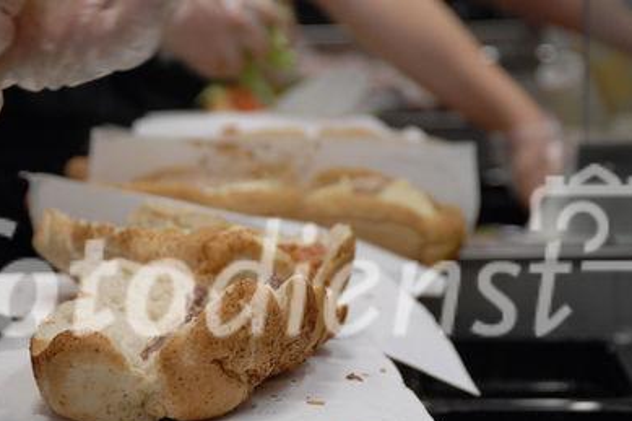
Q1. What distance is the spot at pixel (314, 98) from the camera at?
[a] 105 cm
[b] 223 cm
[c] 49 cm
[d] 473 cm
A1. [b]

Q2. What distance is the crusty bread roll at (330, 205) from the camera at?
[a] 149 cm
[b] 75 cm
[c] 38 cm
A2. [a]

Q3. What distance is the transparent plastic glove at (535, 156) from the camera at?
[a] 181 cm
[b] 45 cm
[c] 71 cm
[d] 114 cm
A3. [a]

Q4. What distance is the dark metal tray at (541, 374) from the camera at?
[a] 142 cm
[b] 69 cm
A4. [a]

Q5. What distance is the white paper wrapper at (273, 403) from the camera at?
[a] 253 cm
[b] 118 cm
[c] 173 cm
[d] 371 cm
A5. [b]

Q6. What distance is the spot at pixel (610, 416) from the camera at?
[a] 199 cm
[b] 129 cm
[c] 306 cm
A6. [b]

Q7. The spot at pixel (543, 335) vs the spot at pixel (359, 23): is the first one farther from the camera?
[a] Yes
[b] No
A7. [b]

